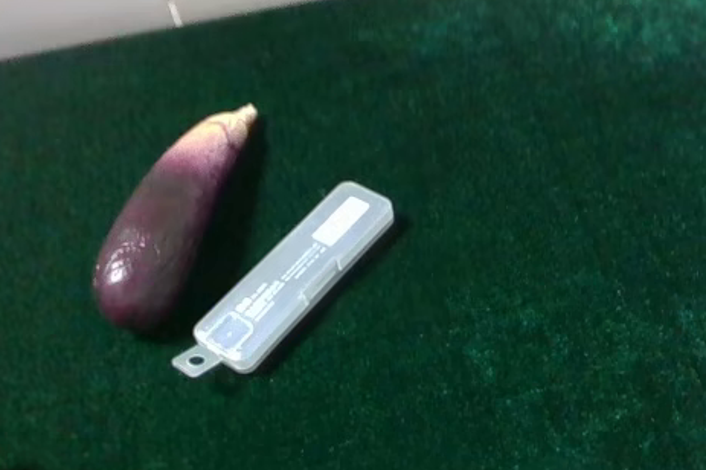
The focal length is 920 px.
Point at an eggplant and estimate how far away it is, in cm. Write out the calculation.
Location: (150, 247)
Endpoints: (133, 193), (207, 225)
Size in the image = √((207 − 133)² + (225 − 193)²) = 81 px
Actual size ≈ 4.0 cm
Distance from the camera = focal length × actual size / size in the image = 920 × 4.0 / 81 = 45.4 cm
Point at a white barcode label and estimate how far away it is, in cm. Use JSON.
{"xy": [353, 209], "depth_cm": 50.1}
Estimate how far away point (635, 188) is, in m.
0.518
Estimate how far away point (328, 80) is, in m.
0.595
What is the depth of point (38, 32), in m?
0.712
